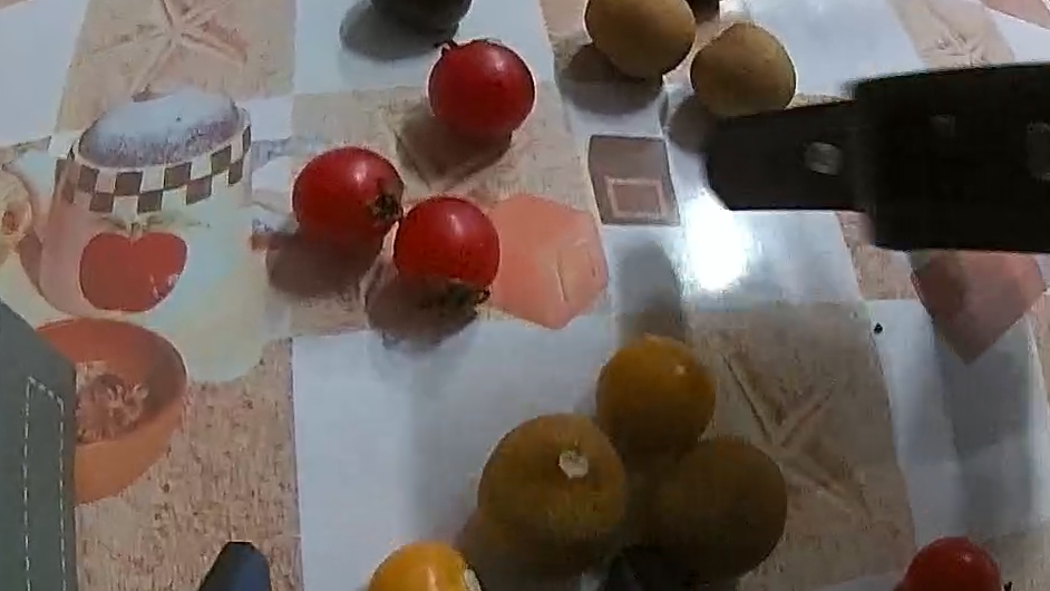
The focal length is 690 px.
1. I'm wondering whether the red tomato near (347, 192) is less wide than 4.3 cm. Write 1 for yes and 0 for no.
1
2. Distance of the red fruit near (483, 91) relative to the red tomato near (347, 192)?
approximately 38 mm
